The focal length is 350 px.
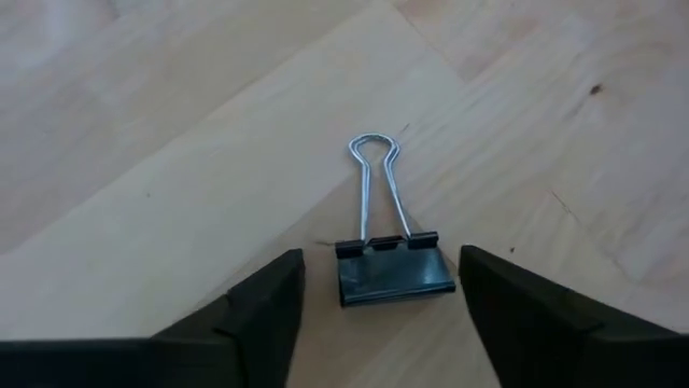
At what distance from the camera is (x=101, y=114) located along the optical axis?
0.363 feet

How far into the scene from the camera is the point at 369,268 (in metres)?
0.102

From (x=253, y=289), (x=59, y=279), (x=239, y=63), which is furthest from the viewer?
(x=239, y=63)

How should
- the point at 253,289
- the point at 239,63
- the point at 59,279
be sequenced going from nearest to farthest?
the point at 253,289 → the point at 59,279 → the point at 239,63

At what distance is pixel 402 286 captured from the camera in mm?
100

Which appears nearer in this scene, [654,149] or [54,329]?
[54,329]

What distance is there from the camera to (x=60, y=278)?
10.0cm

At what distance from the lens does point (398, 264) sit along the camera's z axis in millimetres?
103

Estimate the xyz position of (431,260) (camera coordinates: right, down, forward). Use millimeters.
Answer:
(25, 19, 104)

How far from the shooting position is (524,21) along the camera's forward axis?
5.41 inches

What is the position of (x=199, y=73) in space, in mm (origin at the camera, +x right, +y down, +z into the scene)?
(-50, -42, 117)

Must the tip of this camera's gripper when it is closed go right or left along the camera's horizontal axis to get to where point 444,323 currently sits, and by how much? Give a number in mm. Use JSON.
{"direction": "right", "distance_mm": 21}

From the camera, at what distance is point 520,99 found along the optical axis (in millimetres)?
130

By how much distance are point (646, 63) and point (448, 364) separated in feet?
0.471

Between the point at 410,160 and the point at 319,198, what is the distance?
3.4 cm

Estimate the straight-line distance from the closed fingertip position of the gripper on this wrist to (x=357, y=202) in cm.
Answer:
1.9

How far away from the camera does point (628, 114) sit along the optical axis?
0.134 meters

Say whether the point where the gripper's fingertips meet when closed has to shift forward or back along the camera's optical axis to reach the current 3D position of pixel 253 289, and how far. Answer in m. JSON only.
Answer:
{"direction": "back", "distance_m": 0.033}

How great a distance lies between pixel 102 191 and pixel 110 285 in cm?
2.8

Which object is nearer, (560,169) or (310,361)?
(310,361)

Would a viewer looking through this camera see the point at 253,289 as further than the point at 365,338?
No

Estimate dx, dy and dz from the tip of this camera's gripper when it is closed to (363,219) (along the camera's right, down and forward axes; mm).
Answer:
(-5, -12, 3)

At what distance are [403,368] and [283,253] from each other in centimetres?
5.0

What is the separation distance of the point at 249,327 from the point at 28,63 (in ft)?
0.387

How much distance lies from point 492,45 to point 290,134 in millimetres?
85

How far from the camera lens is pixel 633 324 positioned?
0.058 meters

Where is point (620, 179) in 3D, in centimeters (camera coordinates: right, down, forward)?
(10.2, -0.7, 12.8)
